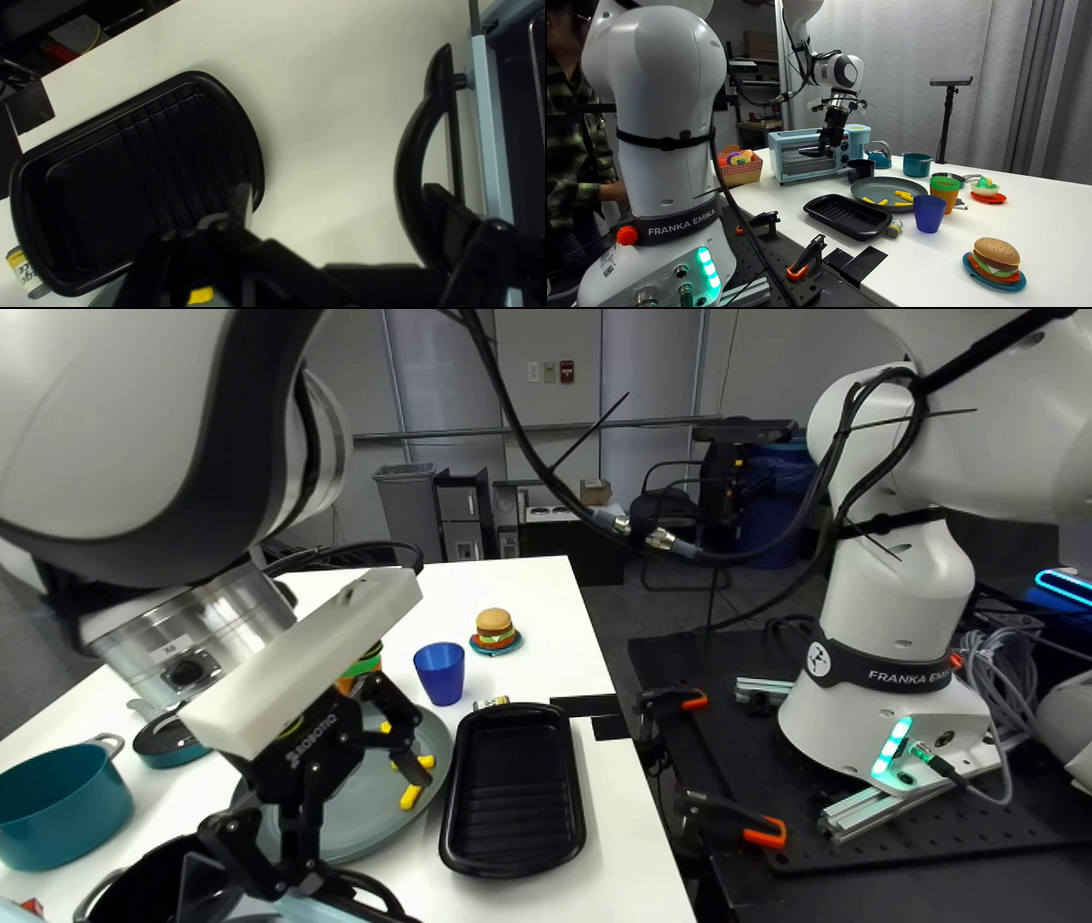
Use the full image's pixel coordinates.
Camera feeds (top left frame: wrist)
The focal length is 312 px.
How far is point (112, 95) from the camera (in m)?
0.35
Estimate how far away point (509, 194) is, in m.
0.27
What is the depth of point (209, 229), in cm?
11.4
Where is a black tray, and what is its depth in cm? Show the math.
Pixel: (140, 179)
Edge pixels: (18, 240), (251, 124)
Size in pixels = √((251 - 18)² + (240 - 124)²) = 260 px
Actual size ≈ 25.9 cm
Distance from the camera = focal length × actual size / size in pixels = 312 × 25.9 / 260 = 31.1 cm
